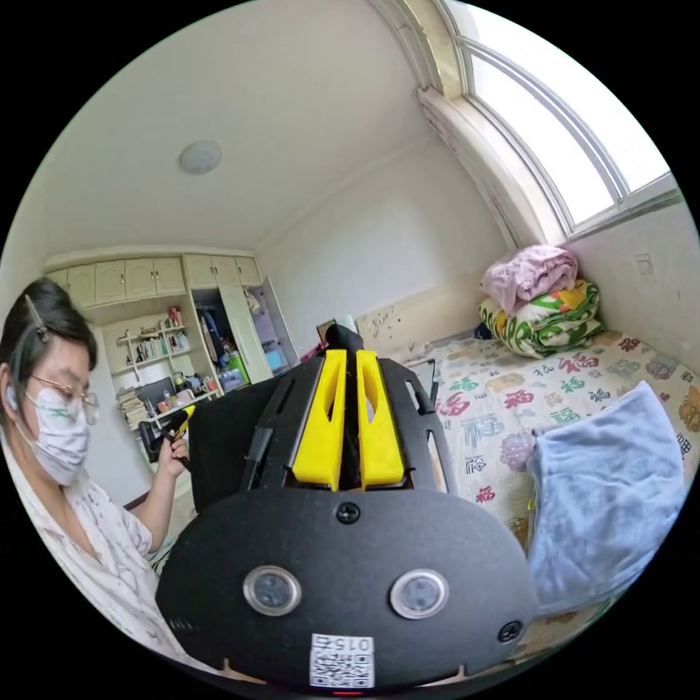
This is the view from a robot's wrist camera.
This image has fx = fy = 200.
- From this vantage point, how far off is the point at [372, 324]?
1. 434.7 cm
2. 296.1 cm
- 1
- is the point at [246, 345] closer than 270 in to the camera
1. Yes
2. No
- 1
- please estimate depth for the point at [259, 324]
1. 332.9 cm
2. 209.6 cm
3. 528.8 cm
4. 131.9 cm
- 3
